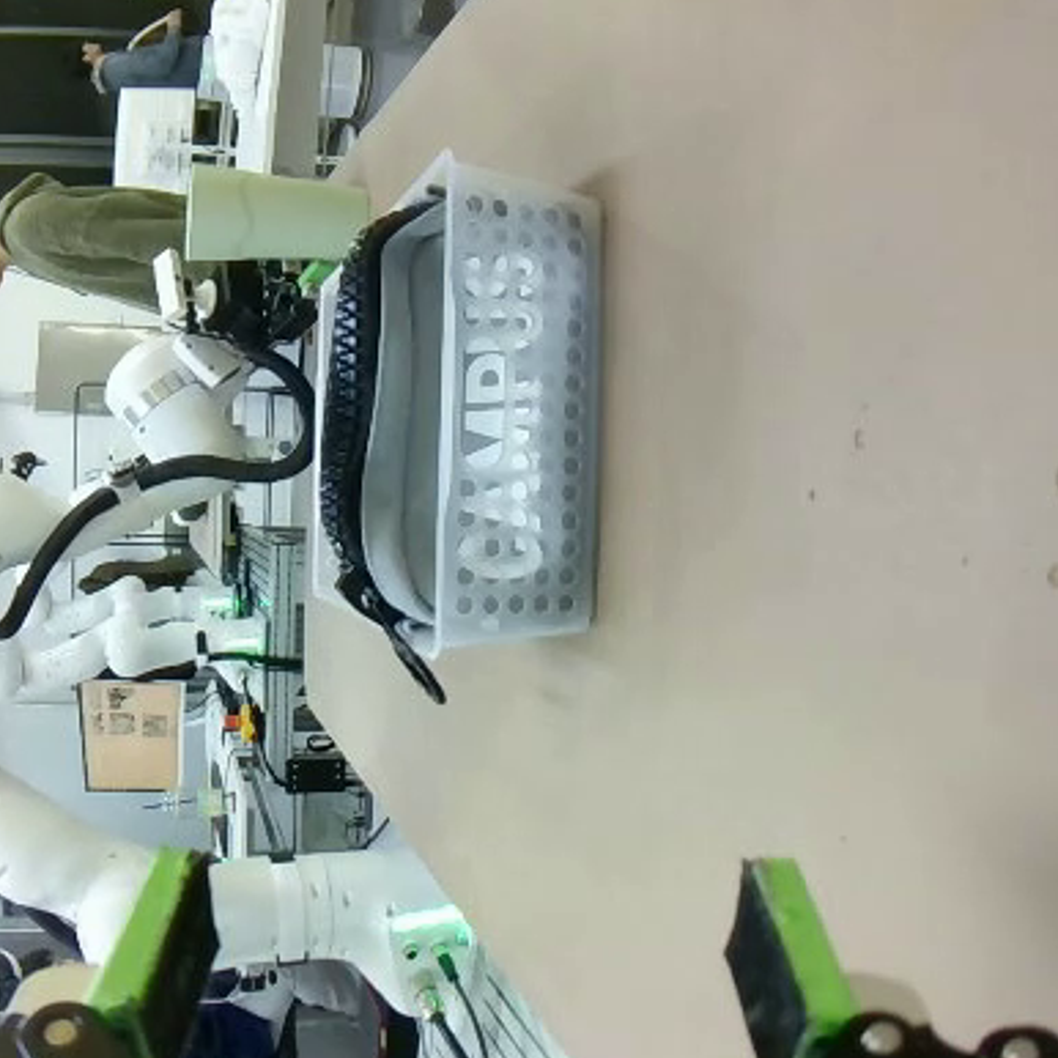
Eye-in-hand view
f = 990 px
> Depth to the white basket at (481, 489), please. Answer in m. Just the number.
0.424
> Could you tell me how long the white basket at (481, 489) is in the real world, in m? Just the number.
0.202
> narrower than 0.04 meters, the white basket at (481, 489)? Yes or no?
no
